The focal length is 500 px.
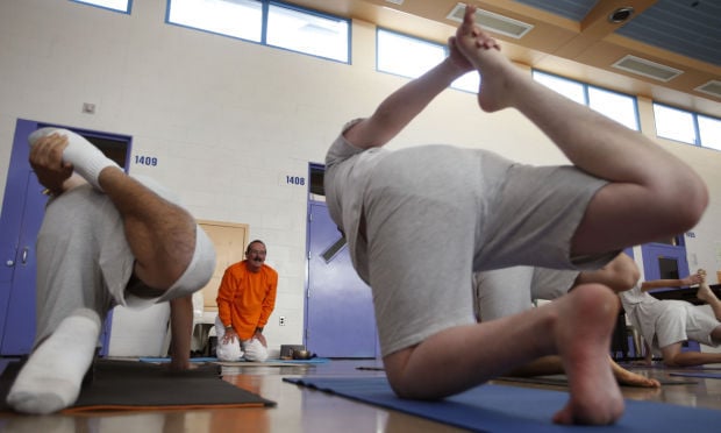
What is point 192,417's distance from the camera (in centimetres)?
94

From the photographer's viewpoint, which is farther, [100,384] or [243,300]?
[243,300]

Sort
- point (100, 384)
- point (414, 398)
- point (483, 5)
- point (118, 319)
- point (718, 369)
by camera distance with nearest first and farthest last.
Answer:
point (414, 398) → point (100, 384) → point (718, 369) → point (118, 319) → point (483, 5)

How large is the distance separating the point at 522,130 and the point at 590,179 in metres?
7.48

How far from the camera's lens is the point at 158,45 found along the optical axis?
6.09 m

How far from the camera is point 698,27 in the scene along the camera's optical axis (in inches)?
288

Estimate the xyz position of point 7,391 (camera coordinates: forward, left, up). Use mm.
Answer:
(1131, 799, -396)

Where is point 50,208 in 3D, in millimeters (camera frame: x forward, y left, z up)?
(1304, 809, 20)

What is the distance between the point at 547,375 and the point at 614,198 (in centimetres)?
145

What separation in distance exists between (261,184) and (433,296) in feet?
17.8

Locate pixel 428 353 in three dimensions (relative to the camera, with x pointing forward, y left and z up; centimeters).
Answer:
(90, -12, -25)

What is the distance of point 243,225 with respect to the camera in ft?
19.5

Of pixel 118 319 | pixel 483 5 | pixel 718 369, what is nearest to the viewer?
pixel 718 369

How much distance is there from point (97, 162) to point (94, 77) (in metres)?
5.29

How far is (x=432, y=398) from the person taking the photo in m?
1.05

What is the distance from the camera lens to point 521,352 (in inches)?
30.7

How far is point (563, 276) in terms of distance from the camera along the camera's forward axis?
5.99 ft

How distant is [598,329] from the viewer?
709 millimetres

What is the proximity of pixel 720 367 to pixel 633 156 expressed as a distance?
164 inches

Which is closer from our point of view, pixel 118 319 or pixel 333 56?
pixel 118 319

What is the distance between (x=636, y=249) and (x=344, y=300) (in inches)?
203

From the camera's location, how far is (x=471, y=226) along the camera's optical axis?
98 cm

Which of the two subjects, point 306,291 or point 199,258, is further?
point 306,291
